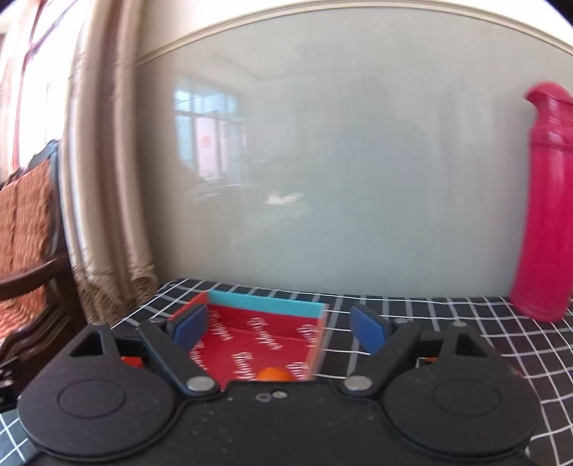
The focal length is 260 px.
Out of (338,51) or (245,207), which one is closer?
(338,51)

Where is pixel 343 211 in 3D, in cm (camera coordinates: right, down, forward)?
(10.8, -5.7, 44.9)

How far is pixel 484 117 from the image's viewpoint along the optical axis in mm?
316

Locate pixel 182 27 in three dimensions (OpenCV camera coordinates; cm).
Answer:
(-22.8, -50.1, 43.1)

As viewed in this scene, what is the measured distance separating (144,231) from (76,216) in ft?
0.542

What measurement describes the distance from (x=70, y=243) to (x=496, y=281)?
88.8 centimetres

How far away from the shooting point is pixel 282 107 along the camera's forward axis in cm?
43.0

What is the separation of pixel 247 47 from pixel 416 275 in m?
0.535

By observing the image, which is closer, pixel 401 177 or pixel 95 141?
pixel 401 177

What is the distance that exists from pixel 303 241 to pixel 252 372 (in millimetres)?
270

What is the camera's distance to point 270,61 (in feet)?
1.340

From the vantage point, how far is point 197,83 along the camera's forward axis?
0.464 metres

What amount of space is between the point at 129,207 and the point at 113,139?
15.8 cm

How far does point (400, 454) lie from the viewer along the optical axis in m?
0.034

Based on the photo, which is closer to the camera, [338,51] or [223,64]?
[338,51]

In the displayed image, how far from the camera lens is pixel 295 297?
44.7cm

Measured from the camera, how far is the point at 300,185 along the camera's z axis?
0.461 meters

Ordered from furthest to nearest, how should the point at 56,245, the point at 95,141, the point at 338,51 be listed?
the point at 56,245 > the point at 95,141 > the point at 338,51

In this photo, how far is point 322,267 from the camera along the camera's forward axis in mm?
487

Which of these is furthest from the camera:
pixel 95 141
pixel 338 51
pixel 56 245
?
pixel 56 245

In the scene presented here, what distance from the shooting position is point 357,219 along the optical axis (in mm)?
445

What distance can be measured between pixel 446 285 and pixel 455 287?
20 millimetres

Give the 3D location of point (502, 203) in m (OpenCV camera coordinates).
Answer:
(0.390, -0.073, 0.345)
